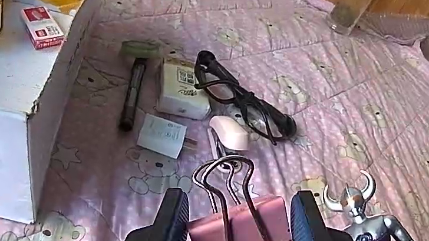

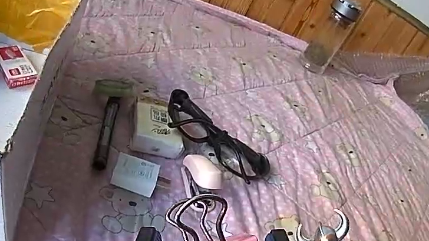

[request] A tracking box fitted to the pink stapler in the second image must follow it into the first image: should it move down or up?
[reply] up
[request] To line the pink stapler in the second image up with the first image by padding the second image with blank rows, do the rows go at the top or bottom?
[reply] bottom
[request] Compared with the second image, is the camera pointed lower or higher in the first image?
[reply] lower
